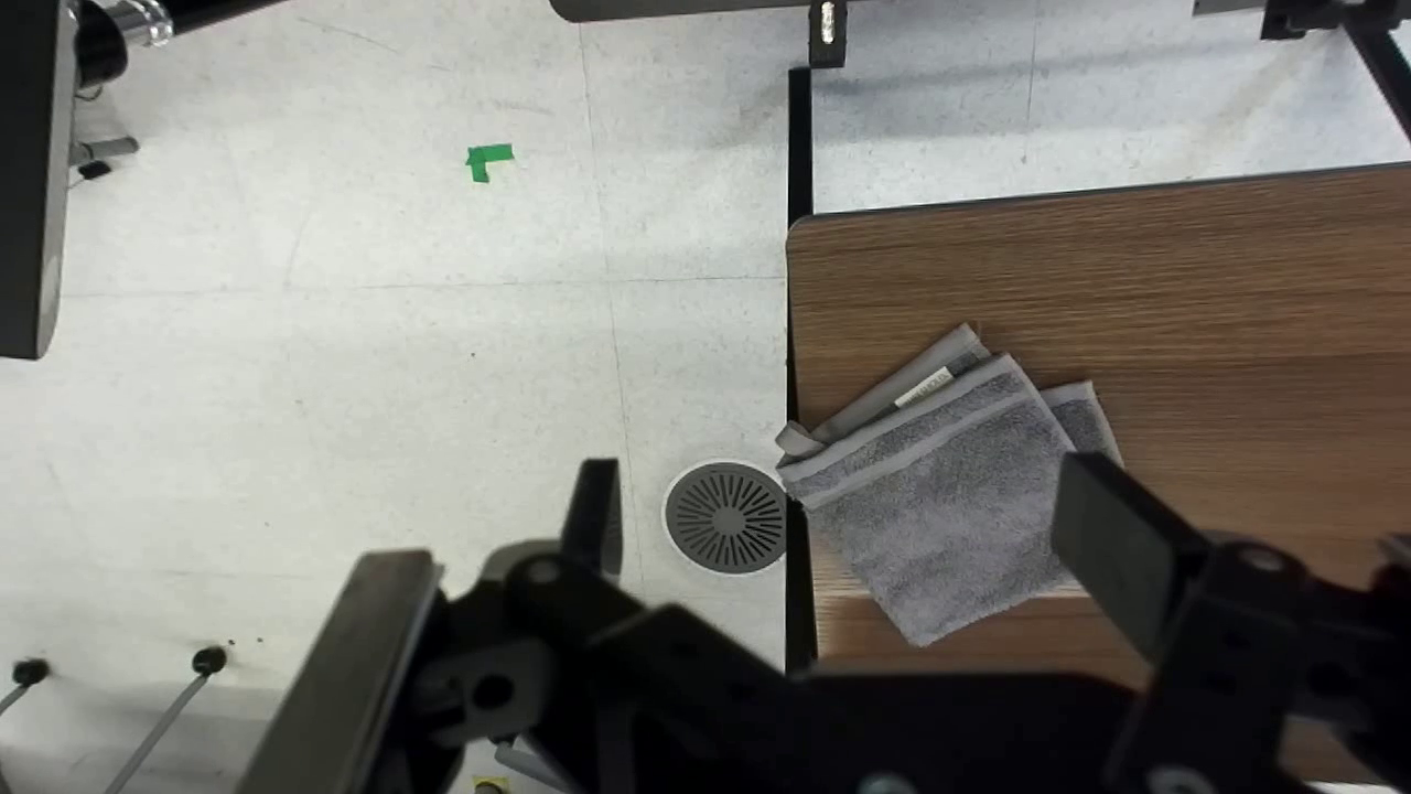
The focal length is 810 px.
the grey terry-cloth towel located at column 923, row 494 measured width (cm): 18.0
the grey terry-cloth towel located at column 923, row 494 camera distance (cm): 56.7
